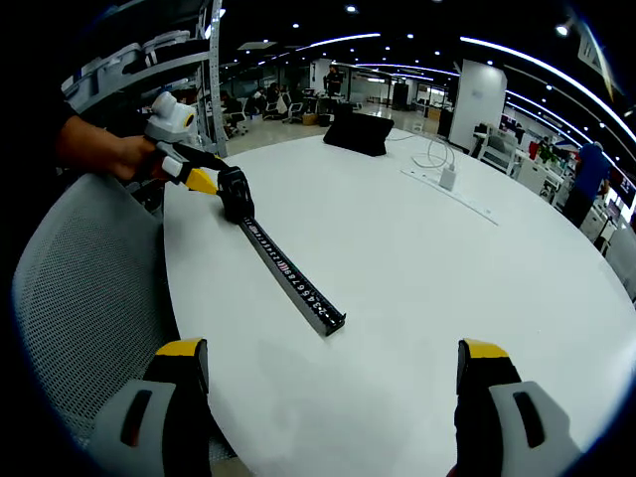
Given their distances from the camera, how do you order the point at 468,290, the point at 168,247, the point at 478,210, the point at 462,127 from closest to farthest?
1. the point at 468,290
2. the point at 168,247
3. the point at 478,210
4. the point at 462,127

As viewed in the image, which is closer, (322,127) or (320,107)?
(322,127)

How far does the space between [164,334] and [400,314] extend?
1.000 feet

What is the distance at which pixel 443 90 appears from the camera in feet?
13.288

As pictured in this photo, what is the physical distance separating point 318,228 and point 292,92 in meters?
5.867

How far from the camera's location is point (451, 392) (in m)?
0.147

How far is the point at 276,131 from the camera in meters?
3.760

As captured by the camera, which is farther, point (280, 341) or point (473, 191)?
point (473, 191)

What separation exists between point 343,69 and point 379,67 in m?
1.112

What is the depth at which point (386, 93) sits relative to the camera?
4965mm

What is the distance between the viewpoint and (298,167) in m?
0.528

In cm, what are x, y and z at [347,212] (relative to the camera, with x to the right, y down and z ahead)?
(3.8, -5.6, 37.1)

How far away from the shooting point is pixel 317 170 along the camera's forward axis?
20.22 inches

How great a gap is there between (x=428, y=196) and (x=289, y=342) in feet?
1.367

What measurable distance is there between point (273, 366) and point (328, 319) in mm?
73

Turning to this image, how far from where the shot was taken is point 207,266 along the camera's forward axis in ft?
0.882

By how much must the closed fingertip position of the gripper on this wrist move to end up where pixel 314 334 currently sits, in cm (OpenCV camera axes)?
(-1.6, 3.2, 8.0)

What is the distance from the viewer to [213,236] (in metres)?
0.319

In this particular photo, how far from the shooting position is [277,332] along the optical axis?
0.205m

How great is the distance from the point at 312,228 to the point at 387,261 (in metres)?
0.128

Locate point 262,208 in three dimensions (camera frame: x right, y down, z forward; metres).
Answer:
(-0.118, -0.067, 0.380)

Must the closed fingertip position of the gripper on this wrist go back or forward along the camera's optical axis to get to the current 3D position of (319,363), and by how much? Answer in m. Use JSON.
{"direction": "forward", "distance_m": 0.056}

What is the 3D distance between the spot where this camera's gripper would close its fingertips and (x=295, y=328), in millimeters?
96

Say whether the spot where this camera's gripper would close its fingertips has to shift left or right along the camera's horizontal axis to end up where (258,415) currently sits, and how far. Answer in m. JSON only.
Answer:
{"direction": "left", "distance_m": 0.065}

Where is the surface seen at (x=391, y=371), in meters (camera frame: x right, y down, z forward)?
(0.064, 0.125, 0.173)

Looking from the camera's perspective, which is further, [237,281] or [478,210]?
[478,210]

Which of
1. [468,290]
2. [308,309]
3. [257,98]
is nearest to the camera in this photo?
[308,309]
